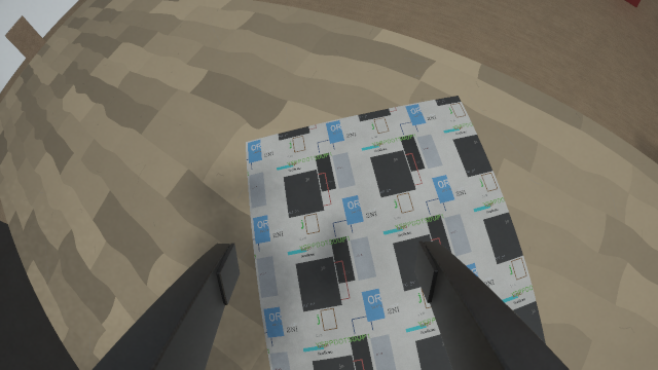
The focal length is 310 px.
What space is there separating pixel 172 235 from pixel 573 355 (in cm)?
36.1

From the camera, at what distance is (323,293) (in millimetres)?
224

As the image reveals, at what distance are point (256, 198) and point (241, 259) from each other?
5.3 centimetres

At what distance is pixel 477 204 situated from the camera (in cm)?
23.3

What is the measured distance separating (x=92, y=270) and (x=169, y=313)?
0.285 m

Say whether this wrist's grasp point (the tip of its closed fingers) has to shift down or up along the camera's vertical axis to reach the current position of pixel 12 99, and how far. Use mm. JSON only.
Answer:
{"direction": "up", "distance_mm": 245}

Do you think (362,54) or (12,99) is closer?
(362,54)

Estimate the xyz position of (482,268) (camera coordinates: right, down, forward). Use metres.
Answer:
(0.117, 0.064, 0.213)

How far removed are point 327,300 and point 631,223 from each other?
295mm

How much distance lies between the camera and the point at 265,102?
1.004ft

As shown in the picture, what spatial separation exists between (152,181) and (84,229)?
4.38 inches

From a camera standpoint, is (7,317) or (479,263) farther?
(7,317)

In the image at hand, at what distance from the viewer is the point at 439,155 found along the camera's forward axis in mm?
255

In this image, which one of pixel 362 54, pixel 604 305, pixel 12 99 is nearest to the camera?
pixel 604 305

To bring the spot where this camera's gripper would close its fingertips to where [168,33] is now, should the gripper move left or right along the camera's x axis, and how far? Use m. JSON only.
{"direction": "left", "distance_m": 0.248}

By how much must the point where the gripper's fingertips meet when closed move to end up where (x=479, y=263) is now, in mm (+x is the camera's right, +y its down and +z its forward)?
(115, 30, 93)

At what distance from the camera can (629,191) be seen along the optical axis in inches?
8.26

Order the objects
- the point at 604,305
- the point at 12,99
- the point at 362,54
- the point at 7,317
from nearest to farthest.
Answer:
the point at 604,305, the point at 362,54, the point at 7,317, the point at 12,99

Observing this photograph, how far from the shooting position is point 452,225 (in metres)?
0.230

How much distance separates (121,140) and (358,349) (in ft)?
1.132

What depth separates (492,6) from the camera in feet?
4.371

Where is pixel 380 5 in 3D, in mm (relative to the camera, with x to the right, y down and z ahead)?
(266, -919, 1410)

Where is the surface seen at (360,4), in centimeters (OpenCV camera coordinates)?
(16.2, -93.4, 143.2)

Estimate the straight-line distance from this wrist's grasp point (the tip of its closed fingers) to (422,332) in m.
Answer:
0.130

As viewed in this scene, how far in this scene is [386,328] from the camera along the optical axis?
0.207m

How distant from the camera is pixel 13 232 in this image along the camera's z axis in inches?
11.84

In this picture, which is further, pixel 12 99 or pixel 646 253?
pixel 12 99
